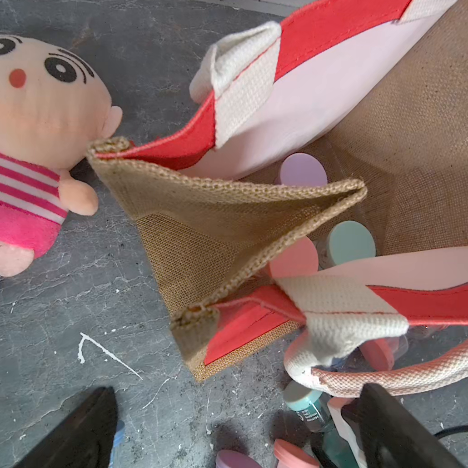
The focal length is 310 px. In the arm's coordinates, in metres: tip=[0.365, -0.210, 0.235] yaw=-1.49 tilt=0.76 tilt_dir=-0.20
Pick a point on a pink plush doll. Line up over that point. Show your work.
Pink plush doll: pixel (34, 101)
Spot straight below the gripper: (182, 348)
Offset right in the picture ≈ -0.122 m
Offset up in the picture ≈ 0.173 m
Picture right, in the arm's axes = (cos(yaw), sin(yaw)) = (cos(-1.49), sin(-1.49)) = (0.081, -0.997)
Picture up, in the arm's axes = (-sin(yaw), cos(yaw)) = (0.997, 0.081)
Move = offset right * picture right + offset up * picture up = -0.122 * (0.081, -0.997) + 0.173 * (0.997, 0.081) = (0.163, 0.136) m
Goal = tip + move = (0.365, -0.210) + (0.163, 0.136) = (0.528, -0.074) m
Length of the move = sqrt(0.163^2 + 0.136^2) = 0.212 m
Lined up to begin with (within 0.02 m)? 0.212 >= 0.02, so no
